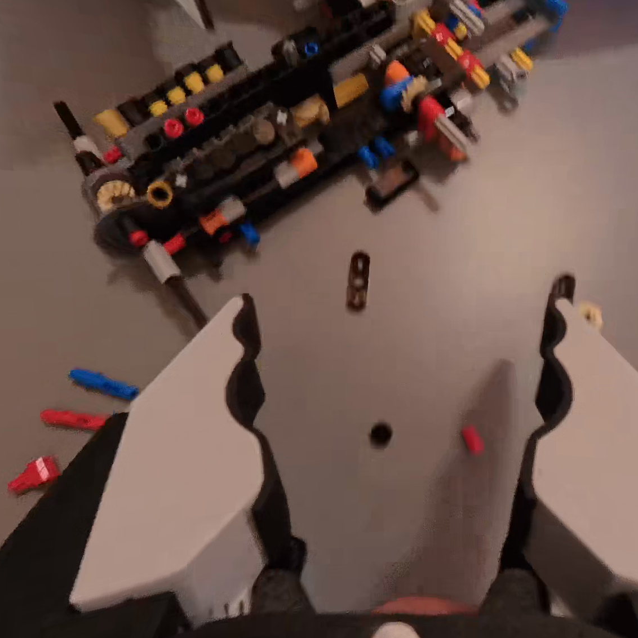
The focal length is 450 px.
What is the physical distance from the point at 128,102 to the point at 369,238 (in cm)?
9.5

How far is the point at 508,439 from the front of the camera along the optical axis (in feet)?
0.517

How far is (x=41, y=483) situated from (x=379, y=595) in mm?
124

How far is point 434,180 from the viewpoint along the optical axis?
0.188 metres

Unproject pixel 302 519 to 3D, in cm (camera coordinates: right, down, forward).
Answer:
(-0.3, 7.2, 16.3)

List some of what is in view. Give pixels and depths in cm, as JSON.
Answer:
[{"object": "small black beam", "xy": [357, 282], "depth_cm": 18.1}, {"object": "chassis", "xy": [316, 101], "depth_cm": 19.0}, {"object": "red pin", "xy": [472, 439], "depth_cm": 15.6}]

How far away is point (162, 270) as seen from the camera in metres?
0.177

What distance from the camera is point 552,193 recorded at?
0.178 meters

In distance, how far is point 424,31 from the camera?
0.180 meters

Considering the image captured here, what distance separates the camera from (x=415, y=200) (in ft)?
0.615

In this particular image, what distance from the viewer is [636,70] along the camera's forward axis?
186 millimetres

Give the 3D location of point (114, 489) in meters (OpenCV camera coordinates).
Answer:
(-0.030, 0.027, 0.078)

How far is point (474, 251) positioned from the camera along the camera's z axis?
0.178 m

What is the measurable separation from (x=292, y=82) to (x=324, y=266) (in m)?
0.068
